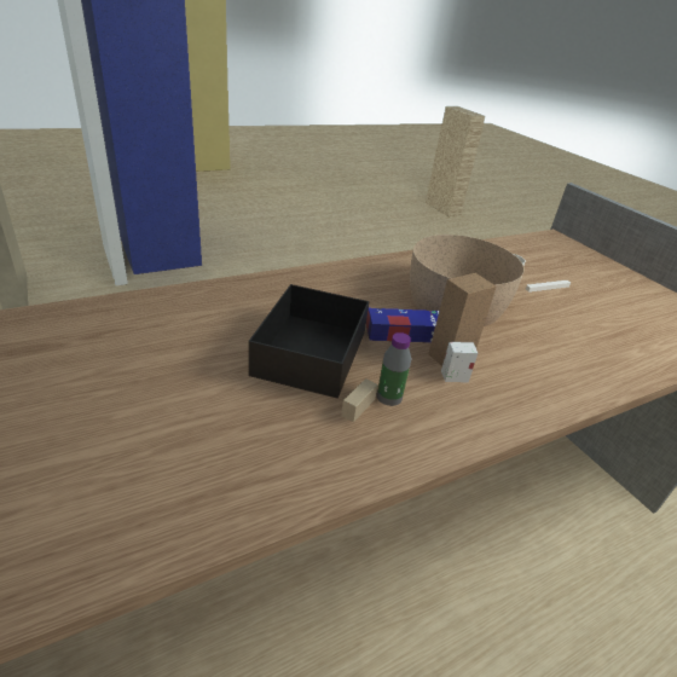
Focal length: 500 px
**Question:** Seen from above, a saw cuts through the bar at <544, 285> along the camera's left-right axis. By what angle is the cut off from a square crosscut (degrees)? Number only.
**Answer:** 65

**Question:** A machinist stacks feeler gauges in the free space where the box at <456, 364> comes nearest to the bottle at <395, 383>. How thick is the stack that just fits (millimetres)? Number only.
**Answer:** 101

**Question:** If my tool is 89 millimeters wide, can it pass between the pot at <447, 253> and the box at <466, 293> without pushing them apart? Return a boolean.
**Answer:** False

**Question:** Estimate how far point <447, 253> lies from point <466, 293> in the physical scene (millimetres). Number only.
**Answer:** 402

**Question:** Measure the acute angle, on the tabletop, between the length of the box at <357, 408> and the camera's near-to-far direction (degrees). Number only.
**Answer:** 29

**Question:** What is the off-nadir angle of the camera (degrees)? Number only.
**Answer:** 55

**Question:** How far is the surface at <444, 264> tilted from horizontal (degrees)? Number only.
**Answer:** 78

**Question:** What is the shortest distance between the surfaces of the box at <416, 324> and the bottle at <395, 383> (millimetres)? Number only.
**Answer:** 150

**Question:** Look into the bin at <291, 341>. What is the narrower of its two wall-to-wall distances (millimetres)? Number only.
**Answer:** 165

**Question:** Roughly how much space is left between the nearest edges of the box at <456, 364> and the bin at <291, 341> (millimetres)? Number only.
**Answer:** 171

